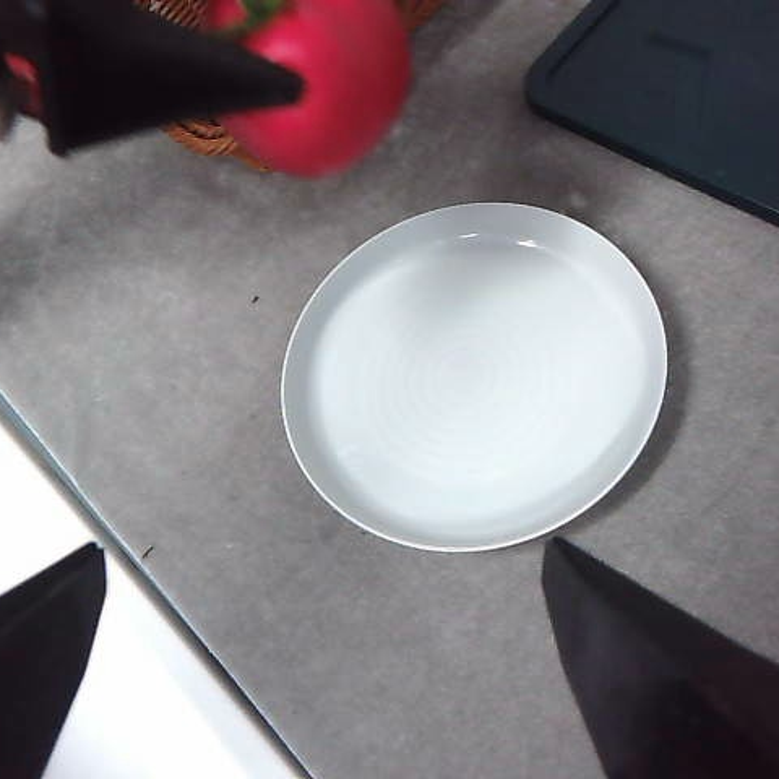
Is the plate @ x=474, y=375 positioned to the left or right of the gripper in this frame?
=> For alignment with the plate @ x=474, y=375, the direction of travel is right.
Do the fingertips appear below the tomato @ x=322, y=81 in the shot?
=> Yes.
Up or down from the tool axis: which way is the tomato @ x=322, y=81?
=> For pointing at the tomato @ x=322, y=81, the required vertical shift in the gripper's frame is up.
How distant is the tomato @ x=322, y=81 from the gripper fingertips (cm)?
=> Right now, the tomato @ x=322, y=81 is 19.3 centimetres from the gripper tips.
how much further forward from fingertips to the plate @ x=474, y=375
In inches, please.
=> Looking down the gripper's axis, the fingertips are behind the plate @ x=474, y=375 by 9.4 inches.
